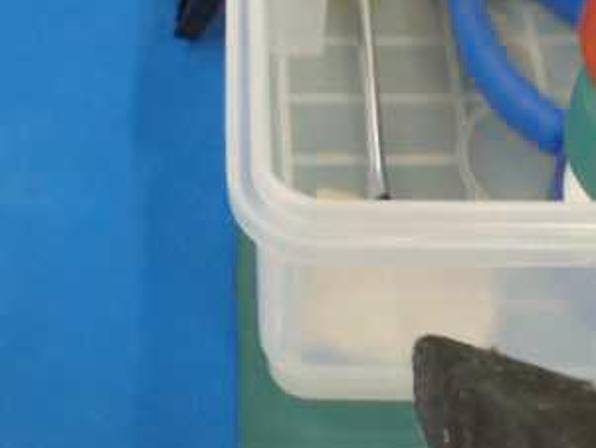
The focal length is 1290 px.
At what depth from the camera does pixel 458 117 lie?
36.7 centimetres

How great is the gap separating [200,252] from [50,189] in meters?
0.047

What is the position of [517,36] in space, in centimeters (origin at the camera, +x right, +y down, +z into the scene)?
(6.5, -5.5, 39.0)

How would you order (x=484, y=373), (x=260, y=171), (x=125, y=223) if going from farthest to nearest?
1. (x=125, y=223)
2. (x=260, y=171)
3. (x=484, y=373)

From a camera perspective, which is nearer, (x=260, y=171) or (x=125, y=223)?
(x=260, y=171)

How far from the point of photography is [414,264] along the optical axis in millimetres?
249

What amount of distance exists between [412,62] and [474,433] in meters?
0.259

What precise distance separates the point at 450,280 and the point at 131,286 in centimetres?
9.7

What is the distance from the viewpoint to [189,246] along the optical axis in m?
0.336

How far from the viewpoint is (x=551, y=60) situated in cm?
38.4

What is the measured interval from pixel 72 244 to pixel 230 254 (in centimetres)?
4.2

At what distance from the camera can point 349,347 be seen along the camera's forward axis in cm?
28.5

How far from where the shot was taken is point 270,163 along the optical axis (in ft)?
0.813

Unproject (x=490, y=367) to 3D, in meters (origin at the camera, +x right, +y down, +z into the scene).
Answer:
(0.020, 0.015, 0.135)

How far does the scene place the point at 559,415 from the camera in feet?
0.383

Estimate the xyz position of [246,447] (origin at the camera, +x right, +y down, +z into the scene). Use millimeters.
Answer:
(-12, 51, 294)

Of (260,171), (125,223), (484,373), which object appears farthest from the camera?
(125,223)

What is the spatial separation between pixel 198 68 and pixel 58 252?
7.8cm

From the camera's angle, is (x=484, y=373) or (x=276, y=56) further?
(x=276, y=56)

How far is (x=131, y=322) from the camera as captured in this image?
319 mm

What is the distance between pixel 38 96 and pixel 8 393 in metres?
0.102

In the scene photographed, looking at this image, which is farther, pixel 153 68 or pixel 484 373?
pixel 153 68

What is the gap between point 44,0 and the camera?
0.398m
